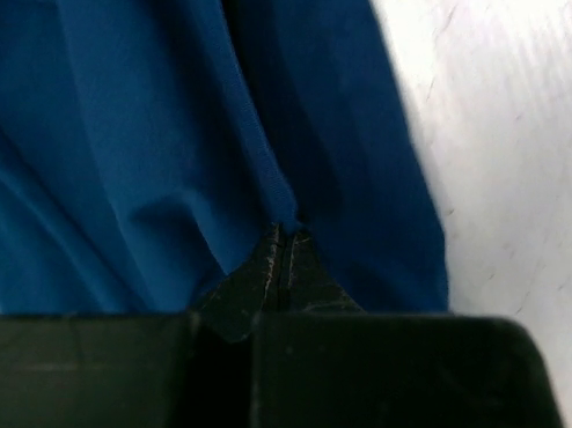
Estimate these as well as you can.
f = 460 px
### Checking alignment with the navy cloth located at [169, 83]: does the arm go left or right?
left

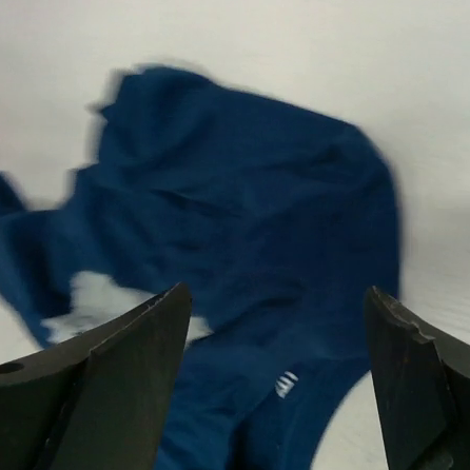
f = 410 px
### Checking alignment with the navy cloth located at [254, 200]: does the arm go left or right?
left

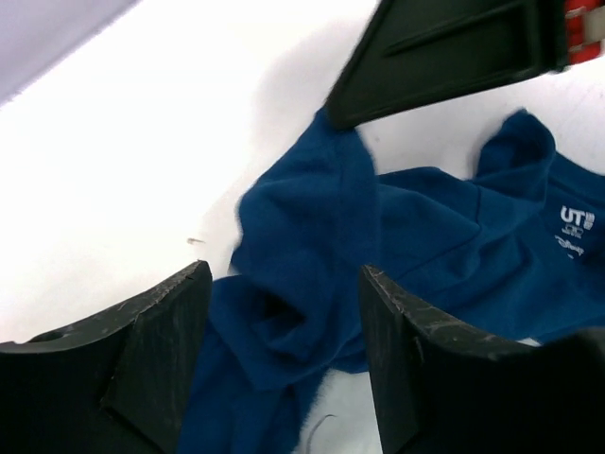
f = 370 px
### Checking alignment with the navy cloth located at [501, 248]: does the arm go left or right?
right

